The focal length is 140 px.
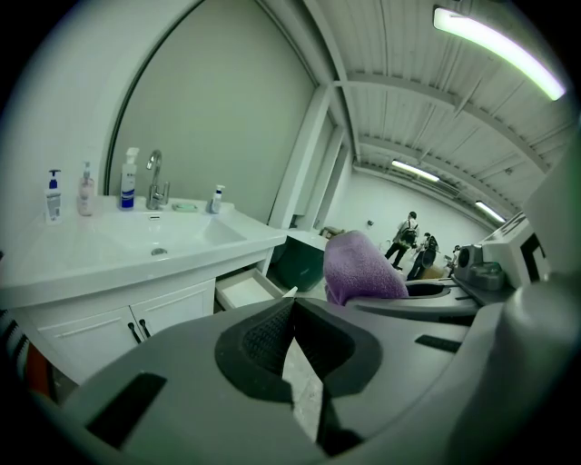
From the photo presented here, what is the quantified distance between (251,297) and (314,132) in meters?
1.800

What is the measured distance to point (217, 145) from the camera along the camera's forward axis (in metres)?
0.798

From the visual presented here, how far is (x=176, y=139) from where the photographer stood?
55.9 cm

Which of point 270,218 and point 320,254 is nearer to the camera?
point 320,254

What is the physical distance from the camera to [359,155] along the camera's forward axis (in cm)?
341.8

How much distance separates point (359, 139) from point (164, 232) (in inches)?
145.33

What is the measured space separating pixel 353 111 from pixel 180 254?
2.800 meters

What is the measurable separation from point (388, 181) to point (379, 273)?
4.814 m

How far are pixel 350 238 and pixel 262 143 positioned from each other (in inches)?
51.50

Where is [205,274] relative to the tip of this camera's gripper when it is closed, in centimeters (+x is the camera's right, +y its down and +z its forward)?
(-28.8, 8.9, 28.3)

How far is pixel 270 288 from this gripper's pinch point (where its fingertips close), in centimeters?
60.6

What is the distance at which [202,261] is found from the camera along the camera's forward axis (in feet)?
1.078

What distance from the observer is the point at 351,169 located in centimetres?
388.8

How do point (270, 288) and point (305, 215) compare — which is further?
point (305, 215)

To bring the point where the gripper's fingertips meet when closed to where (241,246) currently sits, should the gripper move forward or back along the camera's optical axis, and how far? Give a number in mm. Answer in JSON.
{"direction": "forward", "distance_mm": 335}

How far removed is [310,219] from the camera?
100.96 inches

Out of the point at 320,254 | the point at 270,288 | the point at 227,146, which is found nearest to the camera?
the point at 270,288

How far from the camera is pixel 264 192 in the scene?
4.734 ft

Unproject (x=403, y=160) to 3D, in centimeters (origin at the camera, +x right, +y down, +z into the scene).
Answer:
(265.6, -168.7, 251.6)

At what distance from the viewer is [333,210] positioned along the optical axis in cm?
359.5

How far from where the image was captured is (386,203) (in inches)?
145.84

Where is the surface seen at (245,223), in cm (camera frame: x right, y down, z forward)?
(-25.2, -3.9, 72.3)

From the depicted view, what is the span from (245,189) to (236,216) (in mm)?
520

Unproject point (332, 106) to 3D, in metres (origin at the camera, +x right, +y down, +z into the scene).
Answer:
(0.642, -1.961, 1.673)

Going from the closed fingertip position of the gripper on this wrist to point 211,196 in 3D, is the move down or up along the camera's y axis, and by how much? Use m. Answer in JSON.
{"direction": "up", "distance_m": 0.316}

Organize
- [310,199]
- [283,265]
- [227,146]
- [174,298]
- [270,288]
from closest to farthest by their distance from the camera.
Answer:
[174,298] < [270,288] < [227,146] < [283,265] < [310,199]

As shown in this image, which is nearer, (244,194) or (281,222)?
(244,194)
